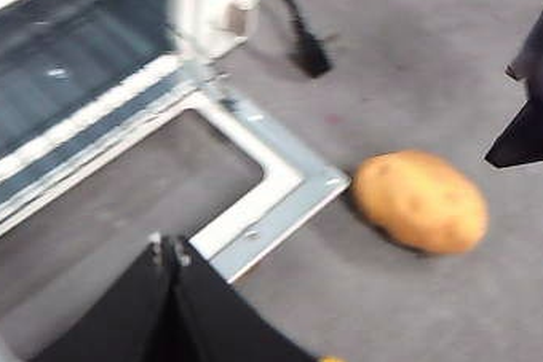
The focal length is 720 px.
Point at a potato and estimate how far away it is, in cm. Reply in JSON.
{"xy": [411, 193], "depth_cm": 50.3}
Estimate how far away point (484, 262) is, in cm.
53.0
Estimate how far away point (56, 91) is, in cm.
58.8
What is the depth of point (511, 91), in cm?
62.8
